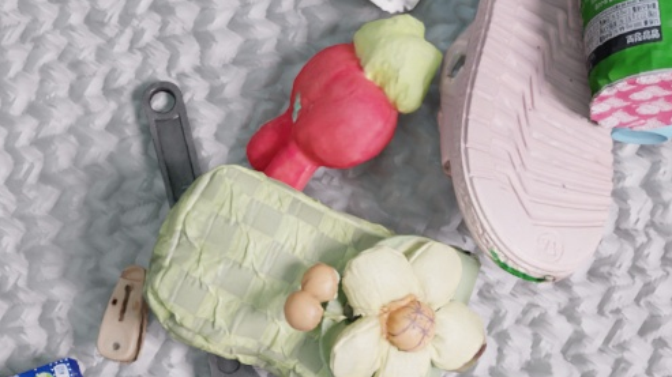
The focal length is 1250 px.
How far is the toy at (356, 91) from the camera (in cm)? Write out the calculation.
Edge pixels: (419, 19), (280, 182)
Real span ≈ 12.4 cm
Apparent span = sqrt((419 - 280)^2 + (182 - 19)^2) = 214 px
Depth = focal length * real span / apparent span = 1250 * 12.4 / 214 = 72.4 cm
